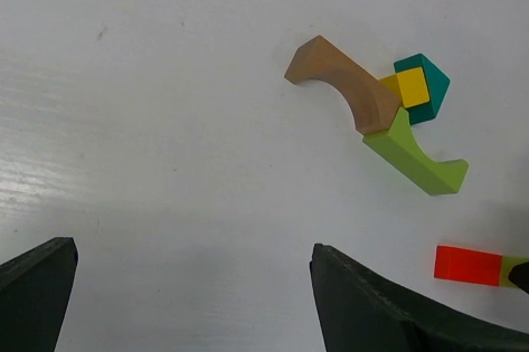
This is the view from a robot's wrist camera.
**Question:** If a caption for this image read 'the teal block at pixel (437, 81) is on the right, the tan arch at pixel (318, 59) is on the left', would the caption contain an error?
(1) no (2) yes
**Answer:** 1

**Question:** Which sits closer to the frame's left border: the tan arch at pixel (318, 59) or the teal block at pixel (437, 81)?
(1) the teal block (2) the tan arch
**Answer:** 2

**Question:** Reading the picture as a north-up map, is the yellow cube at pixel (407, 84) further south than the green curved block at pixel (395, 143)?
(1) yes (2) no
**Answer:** 2

